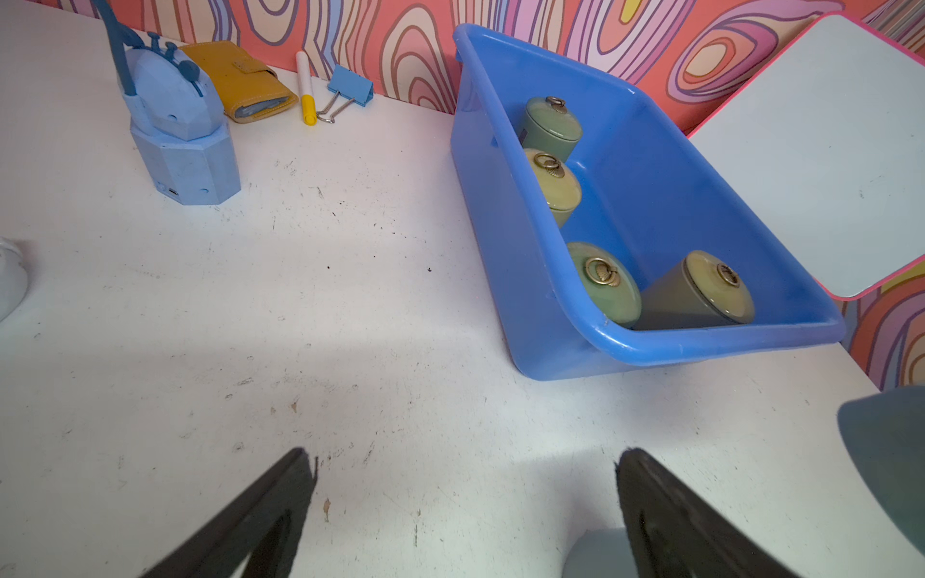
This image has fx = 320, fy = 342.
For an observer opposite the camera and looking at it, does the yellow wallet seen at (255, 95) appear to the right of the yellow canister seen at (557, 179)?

yes

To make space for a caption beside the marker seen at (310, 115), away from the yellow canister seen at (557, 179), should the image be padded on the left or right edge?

left

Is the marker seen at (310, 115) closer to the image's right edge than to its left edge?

no

